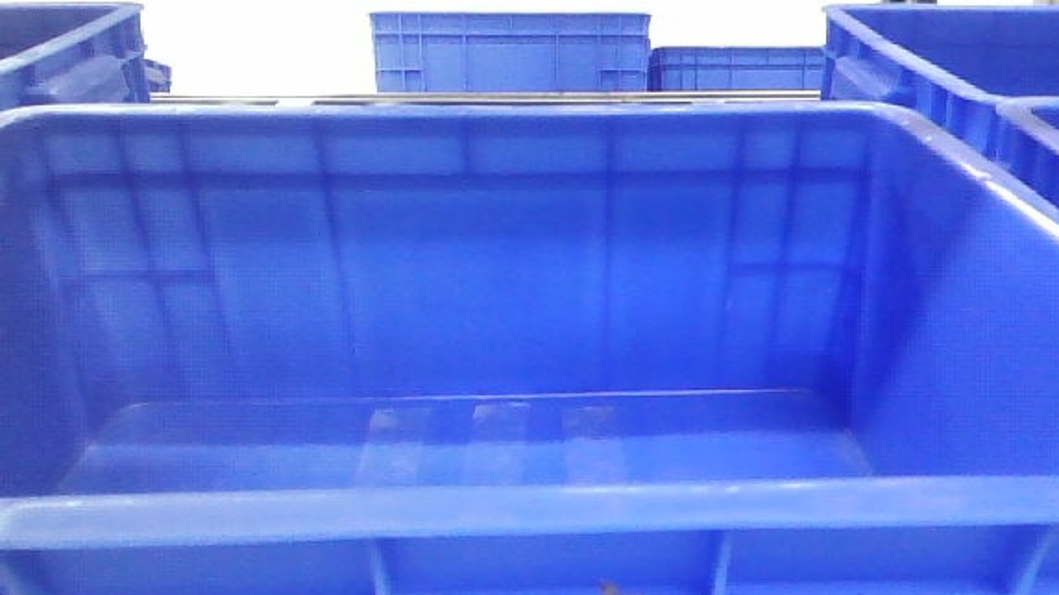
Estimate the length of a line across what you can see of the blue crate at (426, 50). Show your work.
True size ≈ 31.7 cm
Edges: (376, 52), (647, 52)
Size in the image = 647 − 376 = 271 px
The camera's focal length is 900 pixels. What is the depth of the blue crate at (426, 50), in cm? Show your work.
Depth = focal length × true size / size in the image = 900 × 31.7 / 271 = 105.3 cm
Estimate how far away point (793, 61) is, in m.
1.254
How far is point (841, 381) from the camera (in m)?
0.459
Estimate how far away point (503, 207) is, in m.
0.421
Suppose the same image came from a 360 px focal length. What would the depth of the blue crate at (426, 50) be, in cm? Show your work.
Depth = focal length × true size / size in the image = 360 × 31.7 / 271 = 42.1 cm
